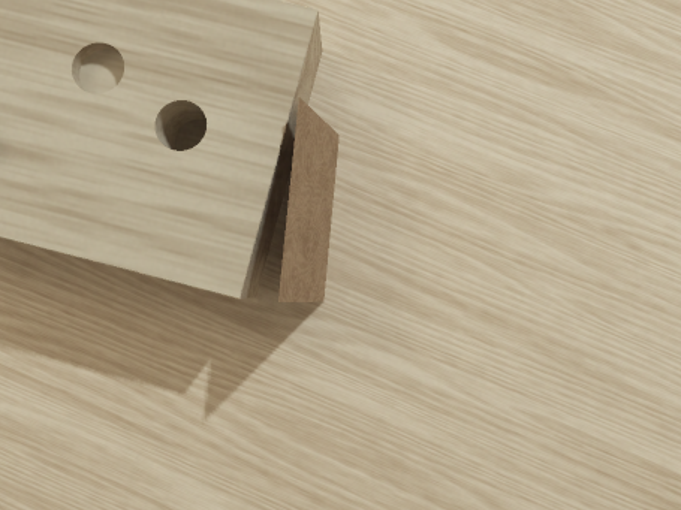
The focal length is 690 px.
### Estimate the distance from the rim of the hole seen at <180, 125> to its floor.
roughly 39 mm

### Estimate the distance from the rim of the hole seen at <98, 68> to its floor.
roughly 10 mm

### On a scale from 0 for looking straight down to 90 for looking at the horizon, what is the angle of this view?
roughly 2°

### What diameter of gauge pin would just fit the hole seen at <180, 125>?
roughly 25 mm

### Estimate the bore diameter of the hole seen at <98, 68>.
roughly 25 mm

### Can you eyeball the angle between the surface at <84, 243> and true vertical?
roughly 90°

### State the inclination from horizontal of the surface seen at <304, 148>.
roughly 77°

